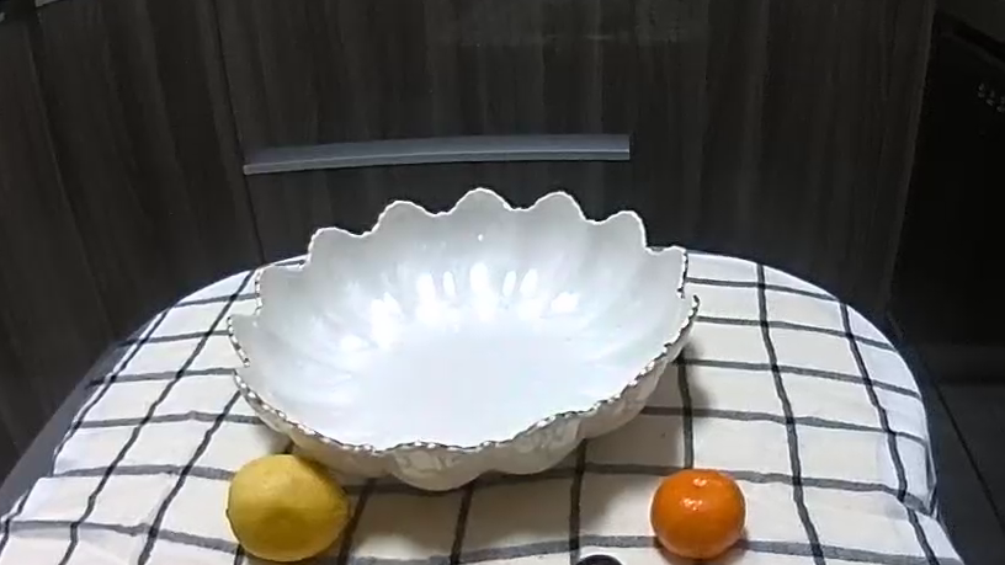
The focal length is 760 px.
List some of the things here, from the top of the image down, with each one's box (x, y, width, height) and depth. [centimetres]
white scalloped bowl: [229, 188, 468, 302]; 51.2 cm
yellow lemon: [227, 454, 122, 109]; 33.8 cm
orange tangerine: [650, 469, 95, 92]; 35.3 cm

